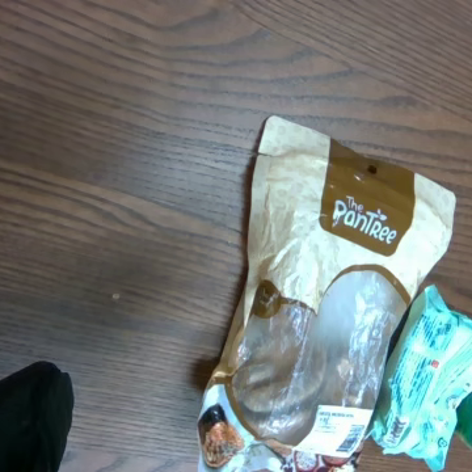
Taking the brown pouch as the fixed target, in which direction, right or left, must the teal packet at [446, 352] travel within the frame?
Left.
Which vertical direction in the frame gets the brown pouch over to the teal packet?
Down.
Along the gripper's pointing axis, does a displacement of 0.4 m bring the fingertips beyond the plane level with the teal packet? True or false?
True.
